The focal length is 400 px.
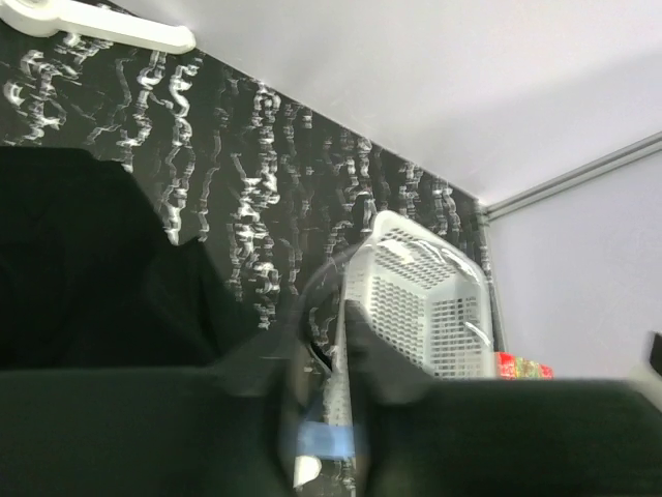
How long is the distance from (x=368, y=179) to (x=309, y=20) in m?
0.29

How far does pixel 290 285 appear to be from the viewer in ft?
1.85

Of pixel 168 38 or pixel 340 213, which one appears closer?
pixel 168 38

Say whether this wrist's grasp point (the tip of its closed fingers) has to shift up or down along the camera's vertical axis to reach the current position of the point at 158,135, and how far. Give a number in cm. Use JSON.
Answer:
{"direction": "up", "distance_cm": 16.9}

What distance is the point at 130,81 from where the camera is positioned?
51.2 cm

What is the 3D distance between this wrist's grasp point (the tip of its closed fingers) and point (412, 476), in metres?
0.11

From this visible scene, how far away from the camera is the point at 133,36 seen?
1.697 ft

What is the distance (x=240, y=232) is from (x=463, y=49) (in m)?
0.43

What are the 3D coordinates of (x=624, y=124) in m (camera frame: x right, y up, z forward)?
(0.556, 0.243, 0.760)

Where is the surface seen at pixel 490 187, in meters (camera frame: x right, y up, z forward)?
(0.384, 0.156, 0.975)

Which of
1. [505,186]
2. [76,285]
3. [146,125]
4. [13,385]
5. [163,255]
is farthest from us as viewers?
[505,186]

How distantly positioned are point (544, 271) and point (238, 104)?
746 mm

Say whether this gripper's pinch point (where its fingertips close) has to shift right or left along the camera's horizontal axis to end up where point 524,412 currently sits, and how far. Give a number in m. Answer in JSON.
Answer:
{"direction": "right", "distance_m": 0.017}

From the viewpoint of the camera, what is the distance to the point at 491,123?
76.0 cm

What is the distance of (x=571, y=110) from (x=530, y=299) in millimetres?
418

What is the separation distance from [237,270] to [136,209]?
141 millimetres

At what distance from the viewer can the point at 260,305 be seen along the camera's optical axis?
20.68 inches

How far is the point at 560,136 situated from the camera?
2.600ft

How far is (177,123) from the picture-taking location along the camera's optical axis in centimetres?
53.4

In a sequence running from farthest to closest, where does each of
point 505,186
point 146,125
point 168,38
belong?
point 505,186 > point 168,38 > point 146,125

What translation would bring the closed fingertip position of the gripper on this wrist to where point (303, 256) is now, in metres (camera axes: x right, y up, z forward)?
(-0.041, 0.013, 0.448)

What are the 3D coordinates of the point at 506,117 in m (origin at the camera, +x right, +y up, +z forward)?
(0.322, 0.249, 0.742)

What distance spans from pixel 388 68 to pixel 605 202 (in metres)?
0.56

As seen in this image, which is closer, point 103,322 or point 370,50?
point 103,322

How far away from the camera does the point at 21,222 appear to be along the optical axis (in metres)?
0.38

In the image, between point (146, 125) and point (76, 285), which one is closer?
point (76, 285)

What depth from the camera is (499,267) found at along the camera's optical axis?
99.2 cm
